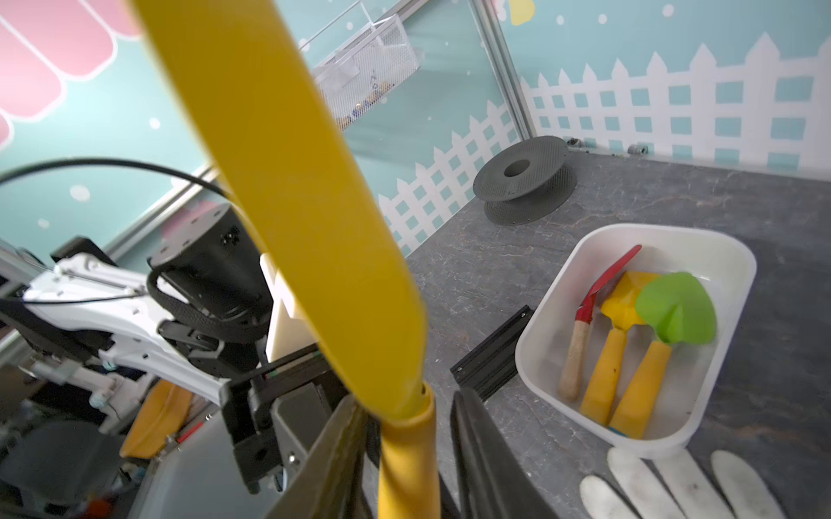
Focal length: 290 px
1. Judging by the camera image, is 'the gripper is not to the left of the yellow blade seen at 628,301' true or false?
false
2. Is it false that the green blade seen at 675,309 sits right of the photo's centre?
no
